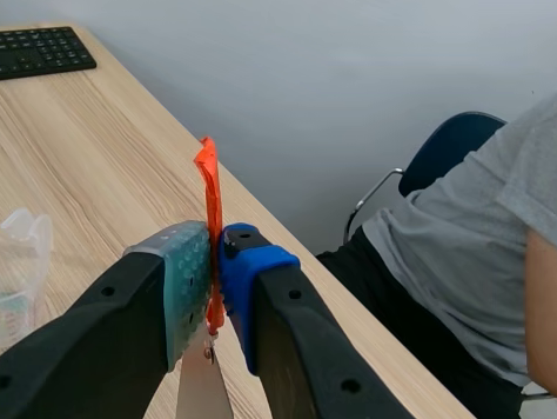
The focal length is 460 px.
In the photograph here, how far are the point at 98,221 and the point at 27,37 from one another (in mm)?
414

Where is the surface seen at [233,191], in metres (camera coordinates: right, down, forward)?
(-0.065, -0.025, 0.658)

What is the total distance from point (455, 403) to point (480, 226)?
0.985 feet

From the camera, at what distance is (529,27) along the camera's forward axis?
2.828ft

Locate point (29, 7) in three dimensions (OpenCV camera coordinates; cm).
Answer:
(-45.9, -37.2, 83.9)

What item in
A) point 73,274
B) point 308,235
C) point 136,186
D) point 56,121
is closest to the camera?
point 73,274

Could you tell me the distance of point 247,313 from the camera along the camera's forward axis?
10.5 centimetres

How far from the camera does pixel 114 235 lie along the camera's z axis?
54.4 centimetres

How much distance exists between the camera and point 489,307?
72.4cm

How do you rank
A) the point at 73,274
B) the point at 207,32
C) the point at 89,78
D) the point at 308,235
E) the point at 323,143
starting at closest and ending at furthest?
the point at 73,274, the point at 89,78, the point at 207,32, the point at 323,143, the point at 308,235

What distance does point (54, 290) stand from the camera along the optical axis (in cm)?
47.1

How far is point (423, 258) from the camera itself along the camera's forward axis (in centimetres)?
77.5

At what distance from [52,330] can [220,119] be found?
956 mm

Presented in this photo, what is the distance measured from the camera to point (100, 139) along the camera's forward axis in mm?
656

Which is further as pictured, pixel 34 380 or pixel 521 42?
pixel 521 42

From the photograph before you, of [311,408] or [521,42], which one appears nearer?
[311,408]

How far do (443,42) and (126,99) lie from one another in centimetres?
58.7

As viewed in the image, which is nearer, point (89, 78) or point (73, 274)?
point (73, 274)

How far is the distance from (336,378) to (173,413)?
401 millimetres

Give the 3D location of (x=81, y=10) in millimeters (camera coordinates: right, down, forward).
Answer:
(-363, -367, 843)

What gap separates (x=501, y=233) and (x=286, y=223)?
1.976 feet

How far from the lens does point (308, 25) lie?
2.833 ft

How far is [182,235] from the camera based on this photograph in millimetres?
114
